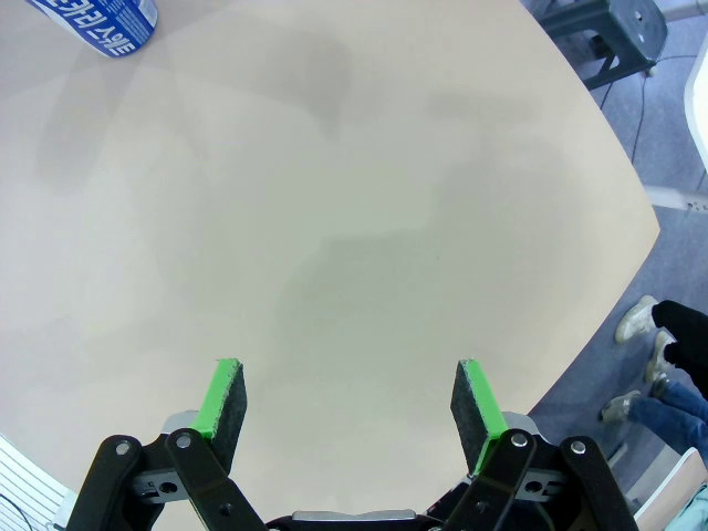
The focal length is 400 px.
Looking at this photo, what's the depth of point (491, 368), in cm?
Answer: ~32.9 centimetres
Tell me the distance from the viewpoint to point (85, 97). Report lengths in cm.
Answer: ~21.3 centimetres
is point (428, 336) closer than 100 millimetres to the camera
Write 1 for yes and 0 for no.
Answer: 0
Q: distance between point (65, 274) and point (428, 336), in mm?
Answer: ~282 millimetres
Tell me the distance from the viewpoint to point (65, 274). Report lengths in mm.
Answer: ~237 millimetres
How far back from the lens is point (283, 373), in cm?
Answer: ~28.9 centimetres
